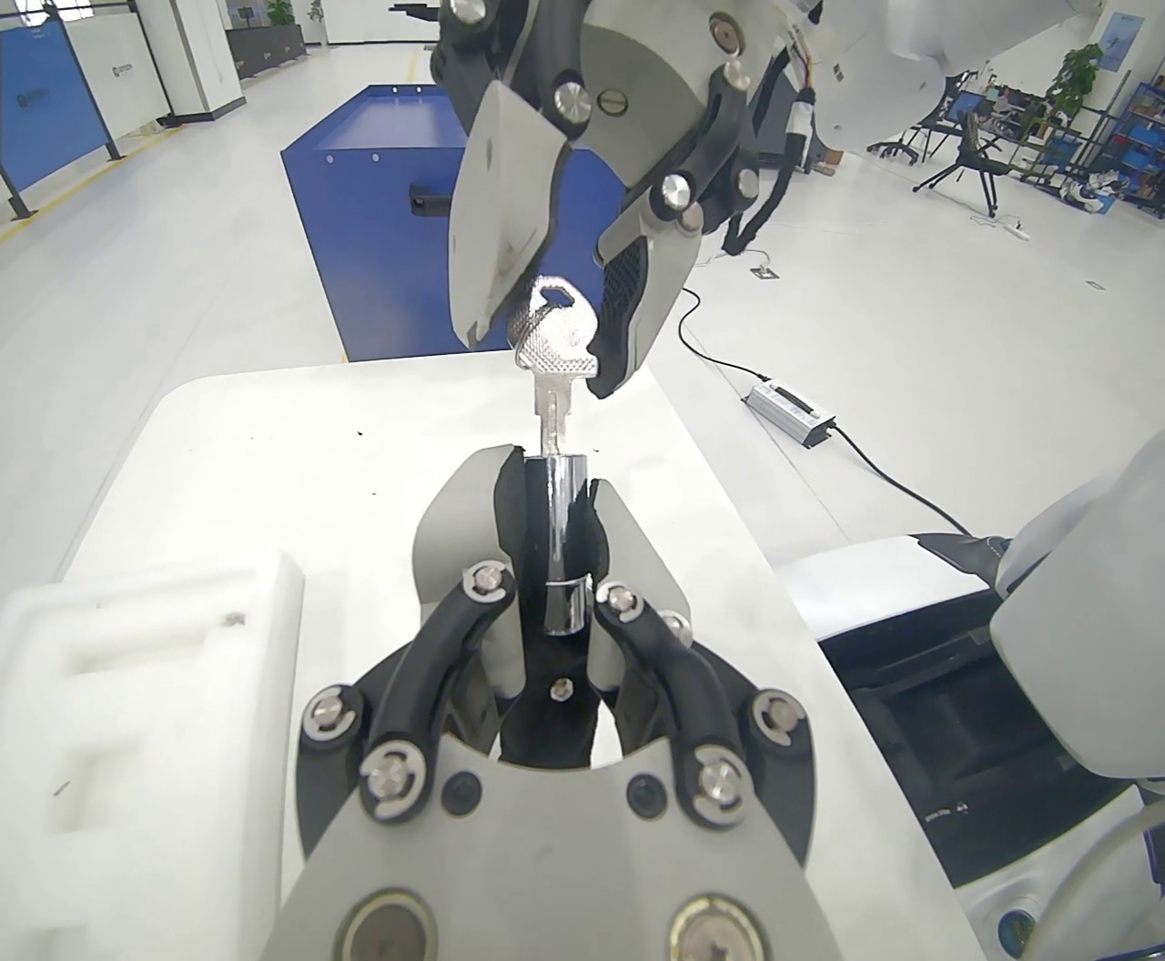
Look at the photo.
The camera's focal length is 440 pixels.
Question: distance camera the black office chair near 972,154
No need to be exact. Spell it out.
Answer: Three thousand three hundred twelve millimetres.

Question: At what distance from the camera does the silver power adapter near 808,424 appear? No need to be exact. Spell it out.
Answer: One thousand three hundred ninety-two millimetres.

